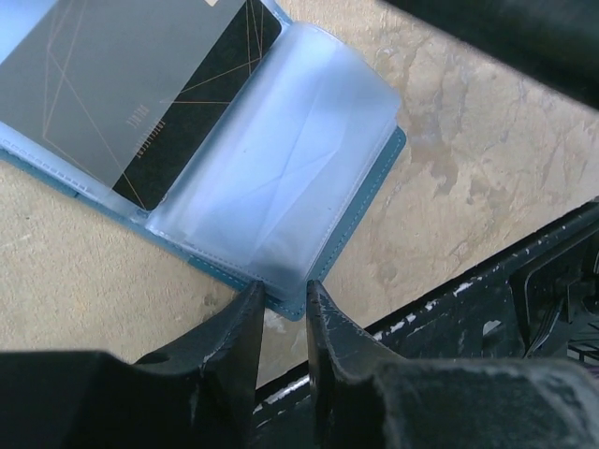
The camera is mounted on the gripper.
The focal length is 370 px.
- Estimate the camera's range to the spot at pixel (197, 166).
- The depth is 12.8cm.
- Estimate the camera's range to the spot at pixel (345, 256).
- The depth is 17.5cm.
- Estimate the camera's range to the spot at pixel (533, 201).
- The depth is 24.9cm.
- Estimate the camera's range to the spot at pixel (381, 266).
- The depth is 18.7cm.
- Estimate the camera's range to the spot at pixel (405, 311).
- The depth is 19.8cm.
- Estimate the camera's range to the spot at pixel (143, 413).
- The depth is 4.3cm.
